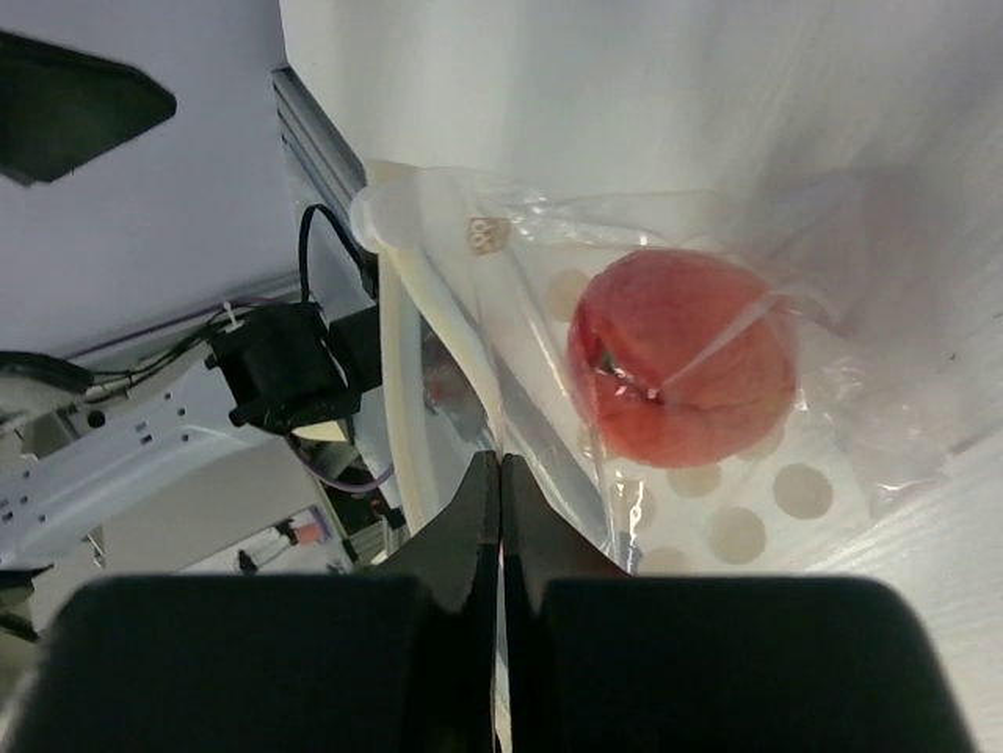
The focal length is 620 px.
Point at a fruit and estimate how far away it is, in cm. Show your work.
Location: (682, 369)
Edges: (569, 358), (793, 358)
Span in the image = 793 − 569 = 224 px
Real span ≈ 6.1 cm
Depth = focal length × real span / span in the image = 620 × 6.1 / 224 = 16.9 cm
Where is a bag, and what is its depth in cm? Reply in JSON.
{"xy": [815, 471], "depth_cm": 21.3}
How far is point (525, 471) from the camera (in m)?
0.13
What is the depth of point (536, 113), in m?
0.27
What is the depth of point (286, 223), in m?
0.76
